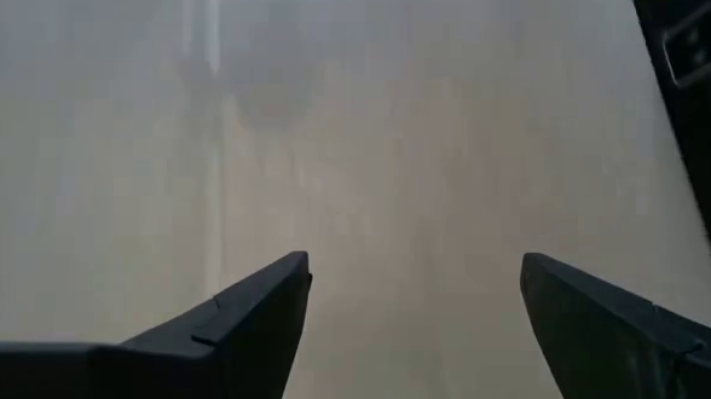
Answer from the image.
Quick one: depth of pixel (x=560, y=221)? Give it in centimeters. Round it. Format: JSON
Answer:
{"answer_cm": 27}
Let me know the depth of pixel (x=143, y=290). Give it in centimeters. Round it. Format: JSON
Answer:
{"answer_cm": 24}
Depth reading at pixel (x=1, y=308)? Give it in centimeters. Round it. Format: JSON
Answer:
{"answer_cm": 24}
